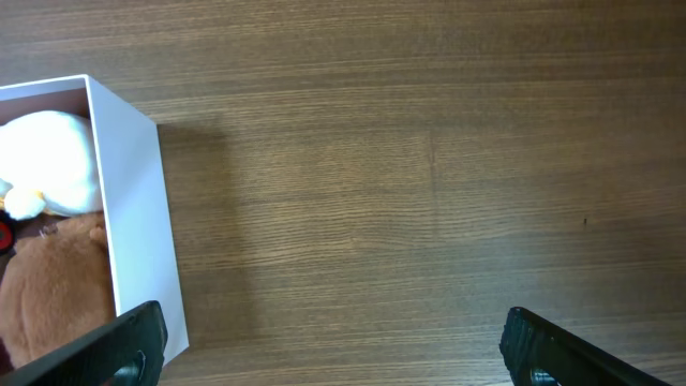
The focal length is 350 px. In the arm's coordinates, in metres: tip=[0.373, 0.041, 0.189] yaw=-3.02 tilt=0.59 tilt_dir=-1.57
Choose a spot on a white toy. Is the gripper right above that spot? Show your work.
White toy: pixel (48, 164)
Where the gripper would land: (321, 270)
Offset right in the picture ≈ -0.176 m
Offset up in the picture ≈ 0.070 m
Picture right, in the arm's axes = (cos(yaw), sin(yaw)) = (cos(-3.02), sin(-3.02)) = (-0.993, -0.121)
Picture up, in the arm's axes = (-sin(yaw), cos(yaw)) = (0.121, -0.993)
Move = offset right × picture right + offset up × picture up = -0.176 × (-0.993, -0.121) + 0.070 × (0.121, -0.993) = (0.183, -0.048) m
Goal = tip + move = (0.373, 0.041) + (0.183, -0.048) = (0.556, -0.007) m
Distance to move = √(0.183² + (-0.048)²) = 0.189 m
Lined up (within 0.02 m)? 0.189 ≥ 0.02, so no
